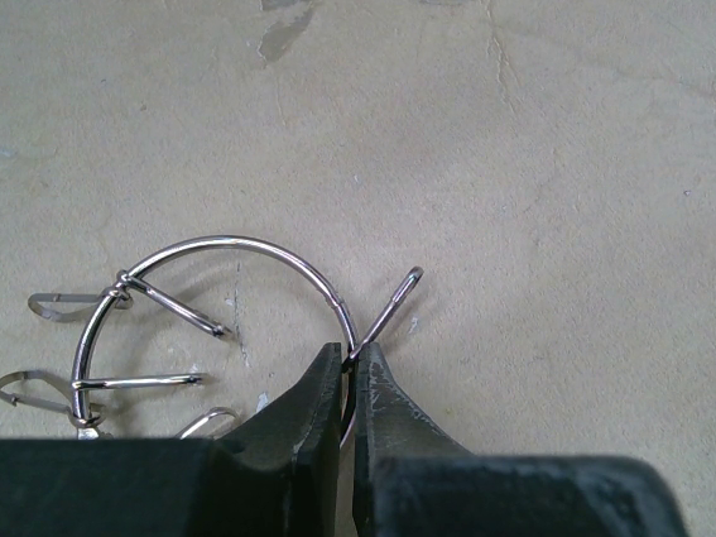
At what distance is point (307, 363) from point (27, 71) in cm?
16.9

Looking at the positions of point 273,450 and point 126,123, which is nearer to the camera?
point 273,450

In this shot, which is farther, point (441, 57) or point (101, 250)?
point (441, 57)

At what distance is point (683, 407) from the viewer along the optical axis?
15.2 cm

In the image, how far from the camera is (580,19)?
0.694 ft

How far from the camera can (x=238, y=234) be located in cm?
17.7

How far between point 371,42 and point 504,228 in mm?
99

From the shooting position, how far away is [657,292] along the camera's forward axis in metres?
0.17

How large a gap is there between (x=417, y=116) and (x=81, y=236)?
132 millimetres

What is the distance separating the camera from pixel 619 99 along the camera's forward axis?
196mm

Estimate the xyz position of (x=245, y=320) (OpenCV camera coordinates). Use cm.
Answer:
(-3.7, 1.7, 16.5)

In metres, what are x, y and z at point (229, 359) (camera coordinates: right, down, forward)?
(-0.042, 0.029, 0.161)

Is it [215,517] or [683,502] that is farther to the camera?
[683,502]

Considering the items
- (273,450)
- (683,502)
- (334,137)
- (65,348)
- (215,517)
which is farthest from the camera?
(334,137)

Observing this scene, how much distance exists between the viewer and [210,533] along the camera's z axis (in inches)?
1.20

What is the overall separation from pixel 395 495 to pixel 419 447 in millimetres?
48

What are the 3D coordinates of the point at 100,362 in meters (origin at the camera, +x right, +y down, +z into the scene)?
(-0.083, 0.030, 0.161)

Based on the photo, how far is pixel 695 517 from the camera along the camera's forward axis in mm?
140

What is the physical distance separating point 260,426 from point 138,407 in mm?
89

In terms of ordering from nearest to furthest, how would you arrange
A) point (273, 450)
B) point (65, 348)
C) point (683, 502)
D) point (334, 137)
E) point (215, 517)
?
point (215, 517)
point (273, 450)
point (683, 502)
point (65, 348)
point (334, 137)

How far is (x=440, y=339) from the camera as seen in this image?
162 mm

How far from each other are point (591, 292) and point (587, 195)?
39 mm

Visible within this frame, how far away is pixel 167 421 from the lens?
0.15 m
